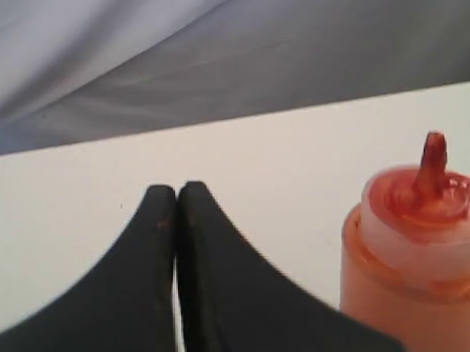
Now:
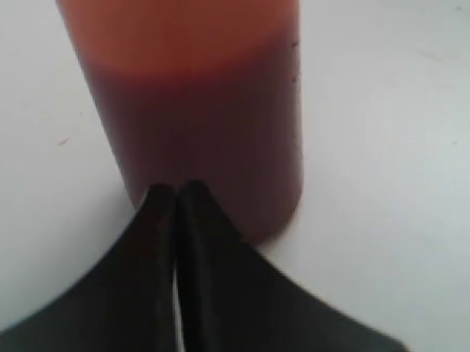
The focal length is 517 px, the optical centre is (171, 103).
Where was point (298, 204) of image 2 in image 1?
out of view
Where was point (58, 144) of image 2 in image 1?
hidden
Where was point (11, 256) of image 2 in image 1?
out of view
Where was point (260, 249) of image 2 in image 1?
out of view
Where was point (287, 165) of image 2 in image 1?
out of view
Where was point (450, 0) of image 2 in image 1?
out of view
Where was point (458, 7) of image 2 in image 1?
out of view
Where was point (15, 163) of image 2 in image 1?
hidden
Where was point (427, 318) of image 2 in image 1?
out of view
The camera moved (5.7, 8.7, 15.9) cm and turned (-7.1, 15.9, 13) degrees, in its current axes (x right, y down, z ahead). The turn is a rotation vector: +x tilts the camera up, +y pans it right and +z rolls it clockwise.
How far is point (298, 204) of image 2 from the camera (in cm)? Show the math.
Same point in image 1: out of view, so can't triangulate
Estimated depth ≈ 20.8 cm
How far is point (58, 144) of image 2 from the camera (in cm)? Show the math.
Same point in image 1: hidden, so can't triangulate
Estimated depth ≈ 25.8 cm
